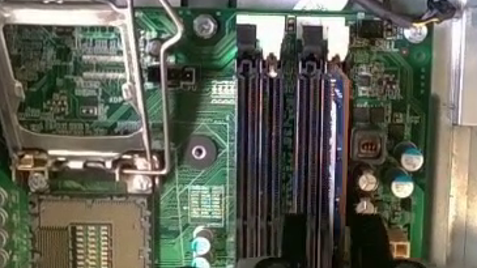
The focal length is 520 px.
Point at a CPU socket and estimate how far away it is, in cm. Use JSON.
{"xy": [88, 246], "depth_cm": 18.2}
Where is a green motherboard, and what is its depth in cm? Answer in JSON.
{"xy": [197, 96], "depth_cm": 17.9}
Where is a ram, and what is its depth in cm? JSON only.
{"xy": [336, 148], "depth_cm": 16.3}
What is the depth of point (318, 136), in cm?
16.6
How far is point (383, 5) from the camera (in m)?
0.17
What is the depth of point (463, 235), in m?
0.20
